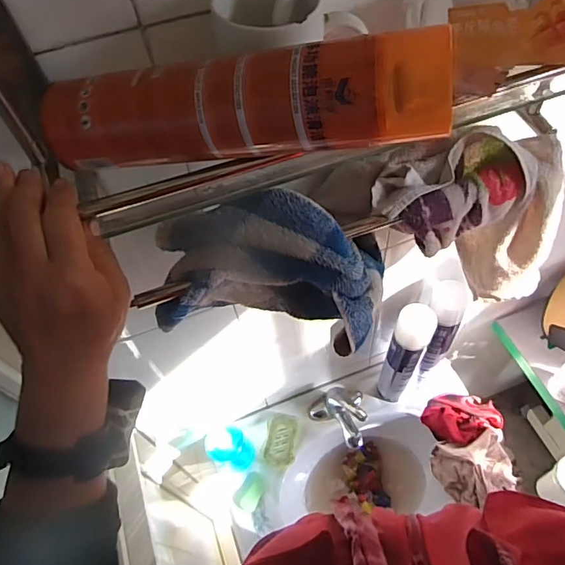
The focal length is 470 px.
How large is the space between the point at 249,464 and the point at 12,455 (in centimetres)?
71.0

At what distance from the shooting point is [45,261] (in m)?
0.296

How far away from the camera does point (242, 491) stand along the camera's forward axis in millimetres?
967

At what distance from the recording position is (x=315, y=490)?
98.7 centimetres

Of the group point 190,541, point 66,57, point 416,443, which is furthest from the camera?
point 190,541

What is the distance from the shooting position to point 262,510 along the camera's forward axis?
3.122 ft

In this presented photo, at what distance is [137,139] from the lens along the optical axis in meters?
0.322

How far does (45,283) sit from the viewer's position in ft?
0.959

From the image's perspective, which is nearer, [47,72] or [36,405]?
[36,405]

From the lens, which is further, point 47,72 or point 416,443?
point 416,443

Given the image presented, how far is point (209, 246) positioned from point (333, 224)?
4.47 inches

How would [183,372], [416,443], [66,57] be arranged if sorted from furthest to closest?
1. [416,443]
2. [183,372]
3. [66,57]

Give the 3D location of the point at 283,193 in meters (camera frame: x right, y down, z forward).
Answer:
(0.001, -0.082, 0.435)

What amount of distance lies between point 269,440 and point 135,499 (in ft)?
1.004

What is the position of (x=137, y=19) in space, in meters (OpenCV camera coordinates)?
(-0.109, -0.198, 0.363)

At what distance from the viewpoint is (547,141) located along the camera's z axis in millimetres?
474

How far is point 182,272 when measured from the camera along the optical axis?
1.455ft

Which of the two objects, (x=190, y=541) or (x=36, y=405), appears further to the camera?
(x=190, y=541)

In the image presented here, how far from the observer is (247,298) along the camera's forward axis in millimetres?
478

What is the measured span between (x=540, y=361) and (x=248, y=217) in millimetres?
875

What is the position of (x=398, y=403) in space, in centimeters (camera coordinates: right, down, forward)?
(25.6, 26.6, 103.8)

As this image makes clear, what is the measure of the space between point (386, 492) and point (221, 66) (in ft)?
3.224

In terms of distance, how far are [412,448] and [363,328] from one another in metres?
0.713
